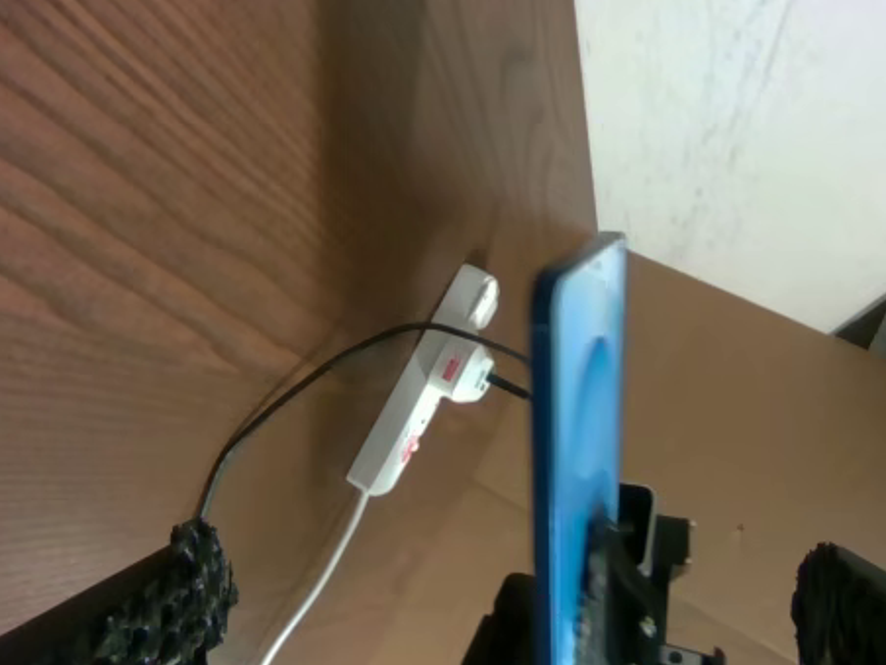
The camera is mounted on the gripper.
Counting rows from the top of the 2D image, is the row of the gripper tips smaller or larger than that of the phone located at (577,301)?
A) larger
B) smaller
A

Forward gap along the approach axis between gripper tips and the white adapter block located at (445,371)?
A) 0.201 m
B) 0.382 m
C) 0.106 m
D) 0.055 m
B

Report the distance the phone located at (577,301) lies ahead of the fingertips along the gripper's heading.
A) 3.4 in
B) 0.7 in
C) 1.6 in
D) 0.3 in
A

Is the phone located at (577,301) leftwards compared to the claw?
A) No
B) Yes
A

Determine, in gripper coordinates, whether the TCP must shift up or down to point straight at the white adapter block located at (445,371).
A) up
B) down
B

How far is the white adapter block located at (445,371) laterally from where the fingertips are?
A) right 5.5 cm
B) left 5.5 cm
B

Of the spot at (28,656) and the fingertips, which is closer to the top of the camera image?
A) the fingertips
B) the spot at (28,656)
A

